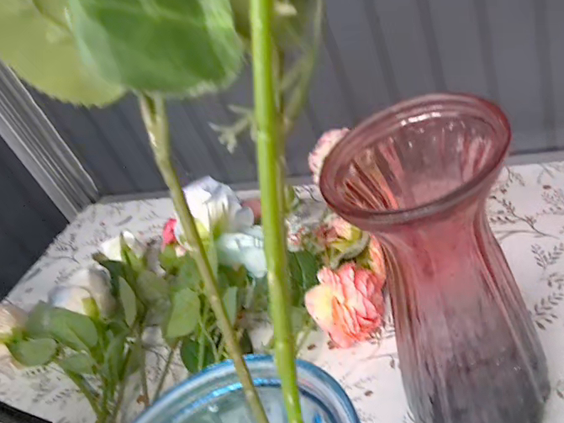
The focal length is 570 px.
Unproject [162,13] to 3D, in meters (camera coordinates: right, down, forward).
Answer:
(-0.025, -0.041, 0.145)

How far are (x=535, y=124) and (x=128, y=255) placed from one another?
0.48 metres

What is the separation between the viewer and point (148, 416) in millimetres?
211

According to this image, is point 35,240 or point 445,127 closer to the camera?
point 445,127

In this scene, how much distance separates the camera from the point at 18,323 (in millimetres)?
703

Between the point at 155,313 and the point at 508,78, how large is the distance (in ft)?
1.46

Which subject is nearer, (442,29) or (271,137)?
(271,137)

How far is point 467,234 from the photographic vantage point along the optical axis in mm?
275

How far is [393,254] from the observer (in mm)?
290

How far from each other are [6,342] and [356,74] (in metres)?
0.48

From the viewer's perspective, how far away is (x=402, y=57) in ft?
2.08

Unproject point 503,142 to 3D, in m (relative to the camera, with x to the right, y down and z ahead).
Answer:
(0.104, -0.030, 0.257)

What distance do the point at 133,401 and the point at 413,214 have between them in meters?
0.41

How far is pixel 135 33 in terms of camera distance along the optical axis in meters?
0.14

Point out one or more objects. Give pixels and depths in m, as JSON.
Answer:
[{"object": "pink-and-grey vase", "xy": [454, 296], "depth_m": 0.294}]

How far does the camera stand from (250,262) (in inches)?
22.09

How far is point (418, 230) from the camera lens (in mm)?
258

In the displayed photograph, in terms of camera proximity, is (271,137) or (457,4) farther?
(457,4)
